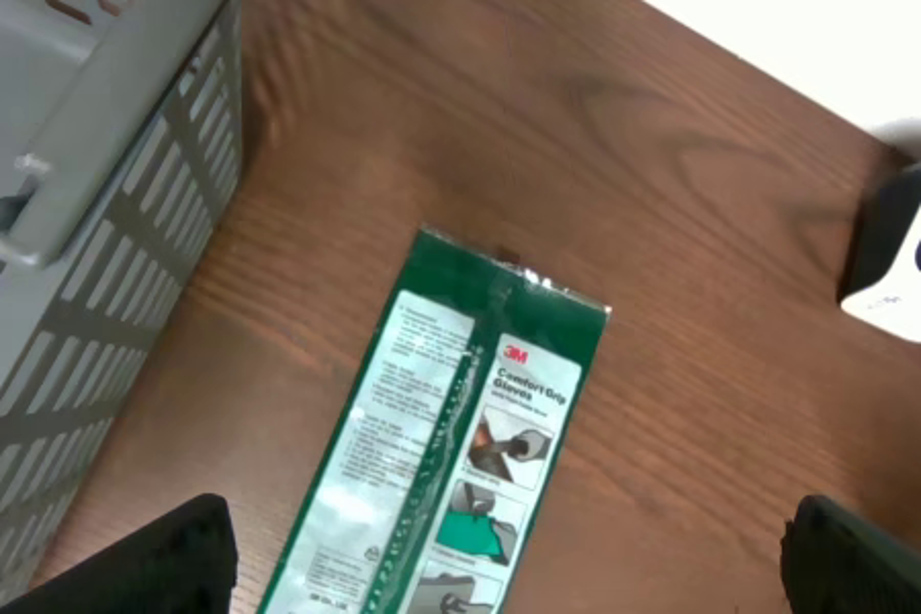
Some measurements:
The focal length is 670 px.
Query: Identify the one nearer the gripper fingertips: the grey basket located at 46,35 or the green packet located at 414,522.
Result: The green packet.
